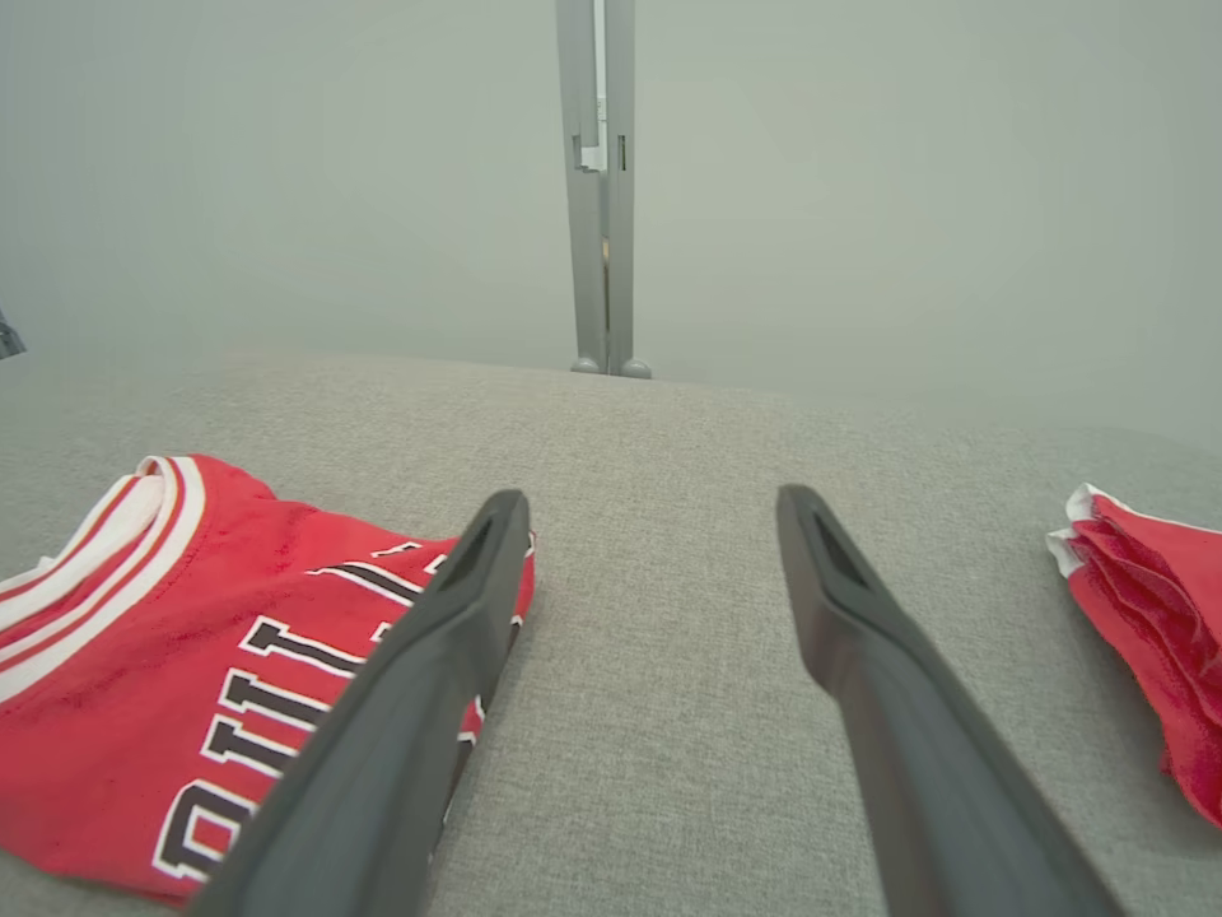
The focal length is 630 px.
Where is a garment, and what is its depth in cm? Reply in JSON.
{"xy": [84, 711], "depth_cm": 20.8}
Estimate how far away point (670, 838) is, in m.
0.208
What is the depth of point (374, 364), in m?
0.521
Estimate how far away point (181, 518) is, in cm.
27.2
